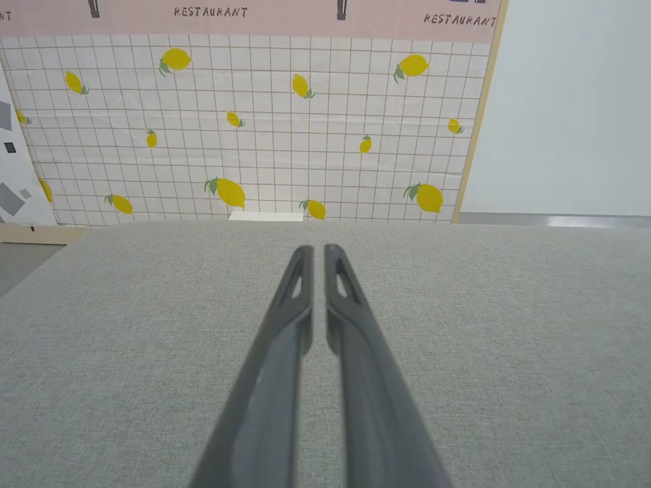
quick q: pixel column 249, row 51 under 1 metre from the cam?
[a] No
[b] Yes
b
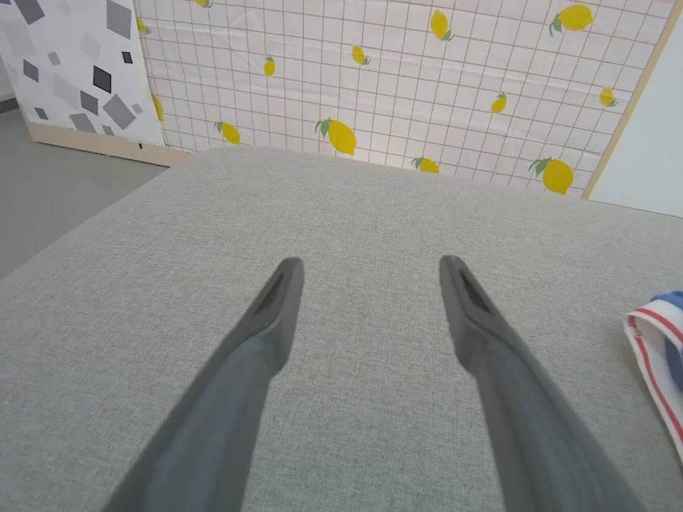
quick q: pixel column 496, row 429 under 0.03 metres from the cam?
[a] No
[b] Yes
a
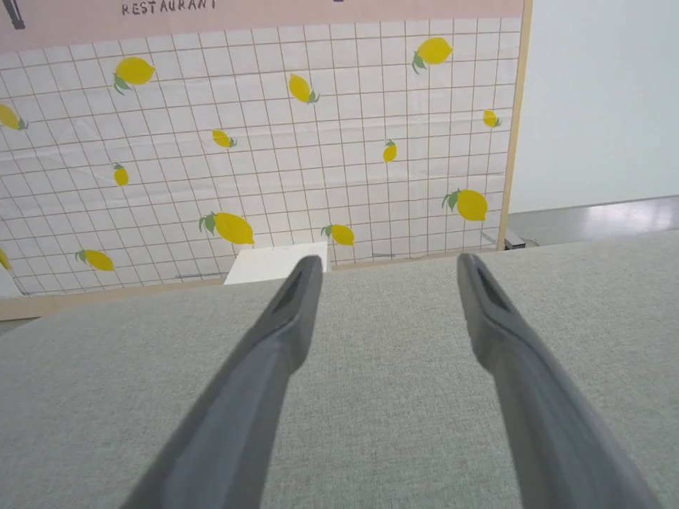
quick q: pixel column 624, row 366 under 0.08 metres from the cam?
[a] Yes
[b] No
b
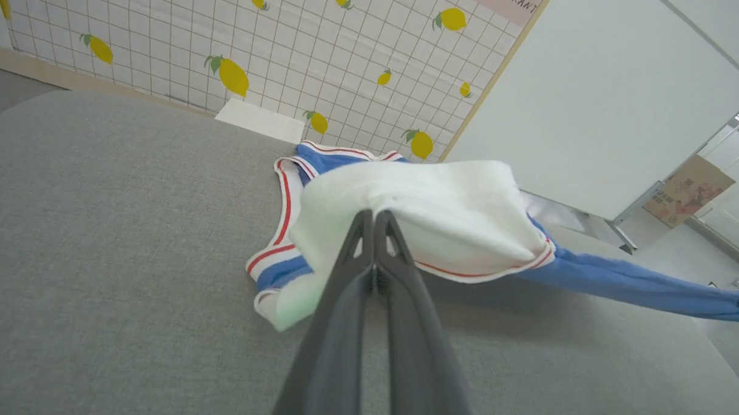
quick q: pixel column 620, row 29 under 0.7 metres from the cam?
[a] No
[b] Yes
a
